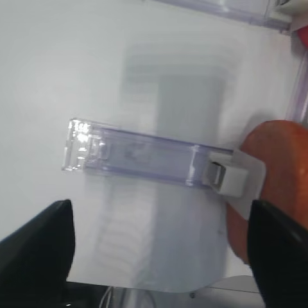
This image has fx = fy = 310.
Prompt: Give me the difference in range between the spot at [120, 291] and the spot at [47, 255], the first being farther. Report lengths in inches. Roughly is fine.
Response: 7 in.

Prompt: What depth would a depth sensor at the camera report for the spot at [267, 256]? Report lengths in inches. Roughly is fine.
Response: 4 in.

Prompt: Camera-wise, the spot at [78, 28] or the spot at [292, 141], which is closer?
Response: The spot at [292, 141].

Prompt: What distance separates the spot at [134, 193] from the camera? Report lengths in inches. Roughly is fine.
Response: 10 in.

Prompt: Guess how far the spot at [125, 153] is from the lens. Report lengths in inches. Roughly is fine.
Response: 9 in.

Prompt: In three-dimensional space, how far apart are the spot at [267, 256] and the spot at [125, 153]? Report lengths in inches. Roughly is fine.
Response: 6 in.

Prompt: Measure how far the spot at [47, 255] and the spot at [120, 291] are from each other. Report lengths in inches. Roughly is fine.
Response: 8 in.

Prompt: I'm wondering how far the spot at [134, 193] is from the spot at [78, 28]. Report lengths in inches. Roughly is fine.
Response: 5 in.

